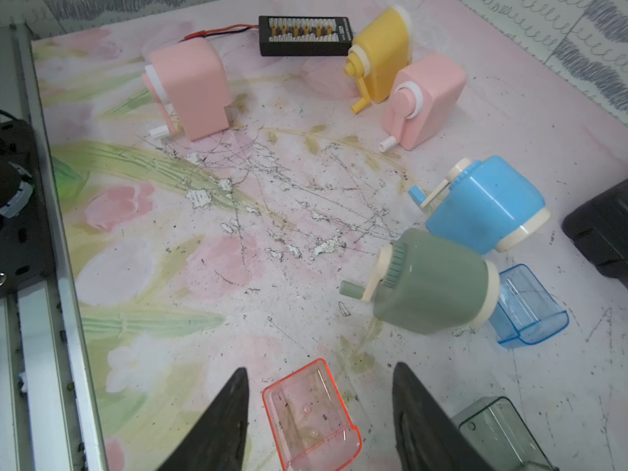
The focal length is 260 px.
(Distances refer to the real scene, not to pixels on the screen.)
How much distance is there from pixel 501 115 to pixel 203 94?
397 millimetres

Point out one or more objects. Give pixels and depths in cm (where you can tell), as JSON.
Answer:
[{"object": "clear red tray", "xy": [312, 420]}, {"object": "blue tray", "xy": [528, 305], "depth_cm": 25.3}, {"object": "grey tray", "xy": [499, 432], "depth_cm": 21.2}]

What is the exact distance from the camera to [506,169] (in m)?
0.22

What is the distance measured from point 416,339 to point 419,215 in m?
0.12

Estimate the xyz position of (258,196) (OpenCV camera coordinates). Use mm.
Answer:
(-61, -40, 292)

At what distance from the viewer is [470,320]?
18.2cm

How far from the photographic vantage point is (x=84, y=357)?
21.9 centimetres

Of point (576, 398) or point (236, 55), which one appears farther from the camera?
point (236, 55)

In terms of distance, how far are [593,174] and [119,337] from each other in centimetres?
55.8

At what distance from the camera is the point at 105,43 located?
0.39m

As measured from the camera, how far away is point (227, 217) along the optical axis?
279 mm

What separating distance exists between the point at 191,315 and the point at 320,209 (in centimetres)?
15.7

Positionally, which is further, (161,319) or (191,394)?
(161,319)

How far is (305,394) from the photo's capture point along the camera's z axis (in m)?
0.22

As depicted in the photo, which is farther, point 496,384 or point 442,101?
point 442,101

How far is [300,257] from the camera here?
26.5 centimetres

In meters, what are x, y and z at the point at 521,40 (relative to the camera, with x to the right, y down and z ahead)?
(0.384, -0.335, 0.473)

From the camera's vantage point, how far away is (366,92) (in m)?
0.34
